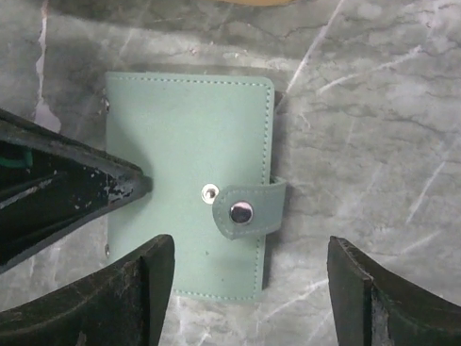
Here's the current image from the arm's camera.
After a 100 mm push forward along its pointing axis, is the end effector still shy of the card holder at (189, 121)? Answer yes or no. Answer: no
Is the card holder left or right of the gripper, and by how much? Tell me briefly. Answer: Should be 29 mm left.
